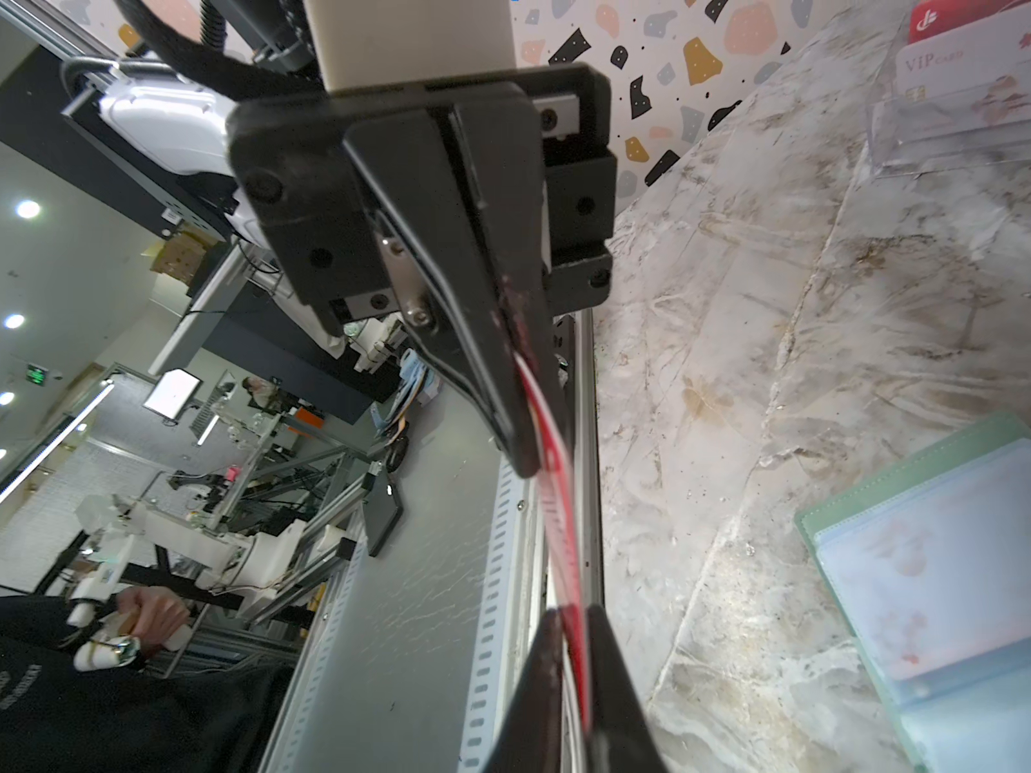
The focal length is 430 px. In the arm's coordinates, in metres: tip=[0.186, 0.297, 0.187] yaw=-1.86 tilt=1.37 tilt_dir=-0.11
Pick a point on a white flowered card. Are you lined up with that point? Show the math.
White flowered card: pixel (981, 94)
Spot straight below the gripper: (844, 752)
Gap right in the picture ≈ 0.216 m
Gap up in the picture ≈ 0.264 m
Picture right, in the arm's axes = (cos(yaw), sin(yaw)) = (cos(-1.86), sin(-1.86)) = (-0.285, -0.958)
Picture up, in the arm's axes = (-sin(yaw), cos(yaw)) = (0.958, -0.285)
Move = gap right × picture right + gap up × picture up = 0.216 × (-0.285, -0.958) + 0.264 × (0.958, -0.285) = (0.191, -0.282) m
Goal = tip + move = (0.186, 0.297) + (0.191, -0.282) = (0.377, 0.015) m
Distance to move = √(0.191² + (-0.282)²) = 0.341 m
Lined up (within 0.02 m)? 0.341 ≥ 0.02, so no
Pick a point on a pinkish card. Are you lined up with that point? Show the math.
Pinkish card: pixel (955, 575)
Spot straight below the gripper: (844, 752)
Gap right in the picture ≈ 0.069 m
Gap up in the picture ≈ 0.044 m
Picture right, in the arm's axes = (cos(yaw), sin(yaw)) = (cos(-1.86), sin(-1.86)) = (-0.285, -0.958)
Picture up, in the arm's axes = (-sin(yaw), cos(yaw)) = (0.958, -0.285)
Move = gap right × picture right + gap up × picture up = 0.069 × (-0.285, -0.958) + 0.044 × (0.958, -0.285) = (0.022, -0.079) m
Goal = tip + move = (0.186, 0.297) + (0.022, -0.079) = (0.208, 0.218) m
Distance to move = √(0.022² + (-0.079)²) = 0.082 m
Lined up (within 0.02 m)? 0.082 ≥ 0.02, so no
